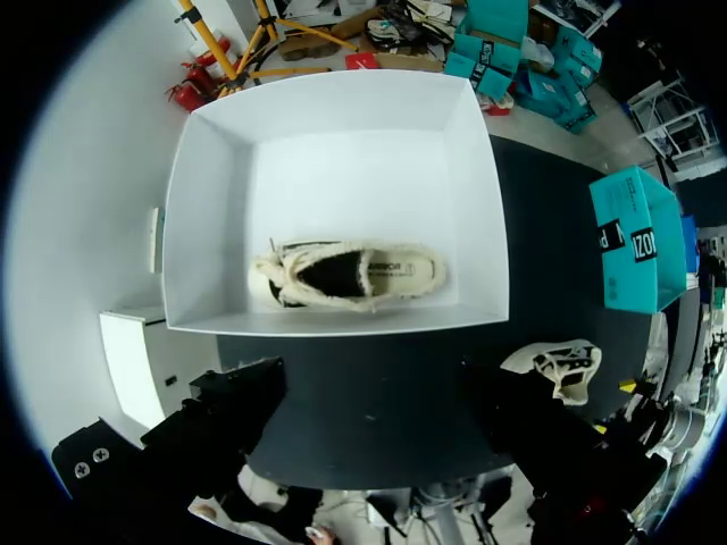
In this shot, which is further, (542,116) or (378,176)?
(542,116)

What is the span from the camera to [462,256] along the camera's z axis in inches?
12.53

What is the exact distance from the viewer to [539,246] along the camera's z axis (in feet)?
1.134

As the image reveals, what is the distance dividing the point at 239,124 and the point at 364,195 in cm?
23.6

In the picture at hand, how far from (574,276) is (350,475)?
0.582 meters

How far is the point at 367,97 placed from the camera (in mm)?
257

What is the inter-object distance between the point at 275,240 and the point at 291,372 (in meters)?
0.208

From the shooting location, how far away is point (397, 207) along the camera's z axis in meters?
0.341

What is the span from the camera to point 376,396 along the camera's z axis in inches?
13.58

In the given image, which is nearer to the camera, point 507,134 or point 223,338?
point 223,338

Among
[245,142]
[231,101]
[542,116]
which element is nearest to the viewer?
[231,101]

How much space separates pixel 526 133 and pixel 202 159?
1.566m

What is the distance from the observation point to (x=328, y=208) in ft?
1.119

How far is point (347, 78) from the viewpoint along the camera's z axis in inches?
8.59

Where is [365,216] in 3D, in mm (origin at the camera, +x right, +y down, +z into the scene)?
(-7, -90, 341)

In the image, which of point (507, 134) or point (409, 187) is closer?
point (409, 187)

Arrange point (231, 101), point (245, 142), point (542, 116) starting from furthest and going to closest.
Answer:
point (542, 116), point (245, 142), point (231, 101)

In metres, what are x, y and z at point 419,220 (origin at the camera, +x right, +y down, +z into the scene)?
(0.073, -0.085, 0.341)

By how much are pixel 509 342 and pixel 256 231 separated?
1.477 feet

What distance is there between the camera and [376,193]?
34.1 centimetres

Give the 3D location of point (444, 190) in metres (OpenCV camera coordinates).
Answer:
(0.115, -0.136, 0.341)

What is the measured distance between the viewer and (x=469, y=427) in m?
0.345

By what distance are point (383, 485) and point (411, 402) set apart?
0.718 ft
